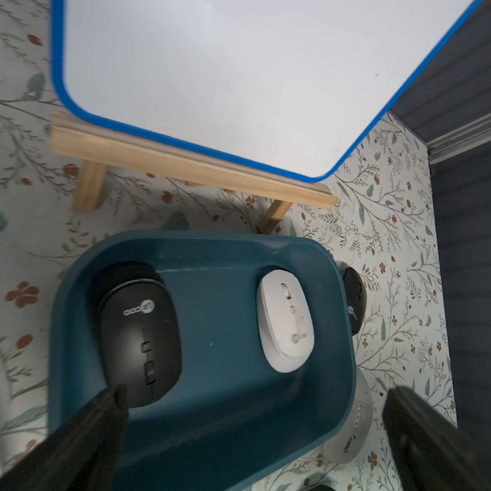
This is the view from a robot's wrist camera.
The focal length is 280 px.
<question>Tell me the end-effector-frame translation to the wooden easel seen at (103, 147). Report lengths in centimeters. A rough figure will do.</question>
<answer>Left: 8 centimeters, up: 6 centimeters and forward: 10 centimeters.</answer>
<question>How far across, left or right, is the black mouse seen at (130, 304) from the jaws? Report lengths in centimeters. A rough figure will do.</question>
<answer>Left: 9 centimeters.</answer>
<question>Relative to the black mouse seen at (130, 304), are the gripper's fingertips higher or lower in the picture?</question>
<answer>Lower.</answer>
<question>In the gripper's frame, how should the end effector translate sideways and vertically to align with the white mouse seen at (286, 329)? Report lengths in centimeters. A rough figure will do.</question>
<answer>Right: 3 centimeters and down: 10 centimeters.</answer>
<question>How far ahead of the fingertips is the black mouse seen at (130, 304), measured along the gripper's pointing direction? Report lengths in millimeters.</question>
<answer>95 millimeters.</answer>
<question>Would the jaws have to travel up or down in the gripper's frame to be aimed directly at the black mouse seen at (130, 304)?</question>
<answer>Down.</answer>
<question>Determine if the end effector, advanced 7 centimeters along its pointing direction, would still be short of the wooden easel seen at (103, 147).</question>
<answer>Yes.</answer>
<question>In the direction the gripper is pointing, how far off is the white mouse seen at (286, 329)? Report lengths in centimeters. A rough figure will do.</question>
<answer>15 centimeters.</answer>
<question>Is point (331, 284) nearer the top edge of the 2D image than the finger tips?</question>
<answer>Yes.</answer>
